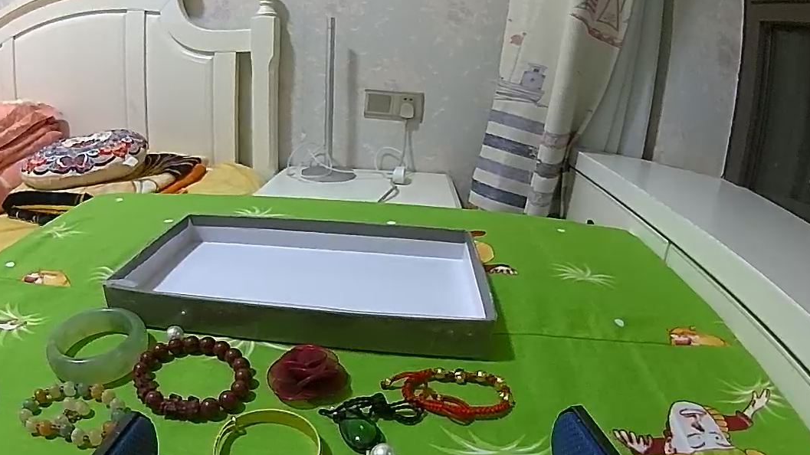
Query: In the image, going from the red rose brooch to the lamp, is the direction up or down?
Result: up
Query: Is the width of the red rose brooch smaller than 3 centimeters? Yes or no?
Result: no
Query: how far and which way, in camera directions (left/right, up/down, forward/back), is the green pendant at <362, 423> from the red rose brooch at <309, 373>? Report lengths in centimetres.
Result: right: 3.1 centimeters; down: 2.5 centimeters; back: 1.9 centimeters
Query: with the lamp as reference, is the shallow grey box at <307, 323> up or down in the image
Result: down
